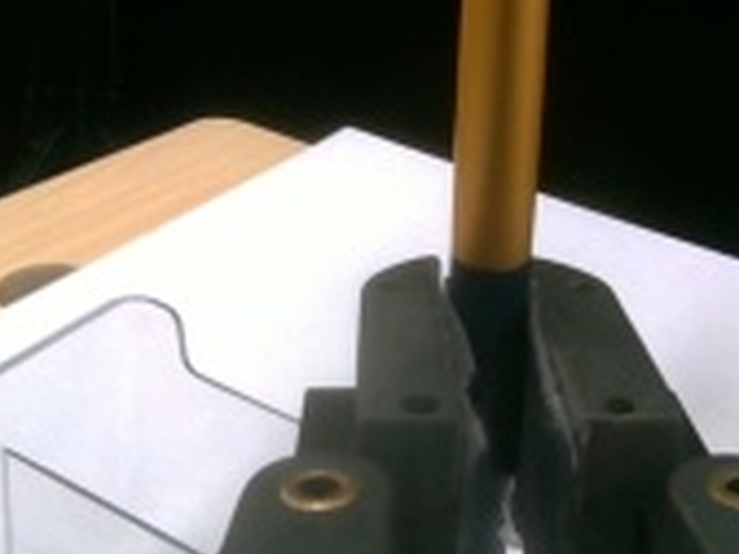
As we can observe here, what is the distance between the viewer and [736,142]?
1.109 meters

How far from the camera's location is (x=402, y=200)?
0.542m

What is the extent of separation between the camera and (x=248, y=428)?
22.6cm

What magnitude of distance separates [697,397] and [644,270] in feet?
0.379

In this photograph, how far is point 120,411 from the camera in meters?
0.233

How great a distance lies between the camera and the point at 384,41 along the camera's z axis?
126.2cm

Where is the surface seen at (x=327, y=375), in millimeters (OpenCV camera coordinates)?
(-17, 40, 385)

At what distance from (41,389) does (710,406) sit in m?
0.300

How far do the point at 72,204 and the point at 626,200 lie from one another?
83.6 cm

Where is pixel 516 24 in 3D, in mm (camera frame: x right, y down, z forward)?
(13, -23, 85)

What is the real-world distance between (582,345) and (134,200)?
1.556 feet

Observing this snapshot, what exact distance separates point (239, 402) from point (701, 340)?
30.1 centimetres

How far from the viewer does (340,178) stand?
21.92 inches

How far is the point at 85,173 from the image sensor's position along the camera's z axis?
557 mm

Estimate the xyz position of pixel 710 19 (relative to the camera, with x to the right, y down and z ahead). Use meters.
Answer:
(0.388, -0.292, 1.073)

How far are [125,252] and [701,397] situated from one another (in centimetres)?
26.8

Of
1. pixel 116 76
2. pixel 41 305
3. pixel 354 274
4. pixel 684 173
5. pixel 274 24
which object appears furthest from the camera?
pixel 116 76

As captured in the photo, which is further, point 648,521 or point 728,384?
point 728,384

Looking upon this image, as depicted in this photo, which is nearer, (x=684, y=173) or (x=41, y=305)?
(x=41, y=305)

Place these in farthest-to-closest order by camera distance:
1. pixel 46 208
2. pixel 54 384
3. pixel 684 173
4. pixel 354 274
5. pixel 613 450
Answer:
pixel 684 173, pixel 46 208, pixel 354 274, pixel 54 384, pixel 613 450

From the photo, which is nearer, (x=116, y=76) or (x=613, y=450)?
(x=613, y=450)

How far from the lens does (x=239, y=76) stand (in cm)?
138.7

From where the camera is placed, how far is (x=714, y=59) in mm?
1087
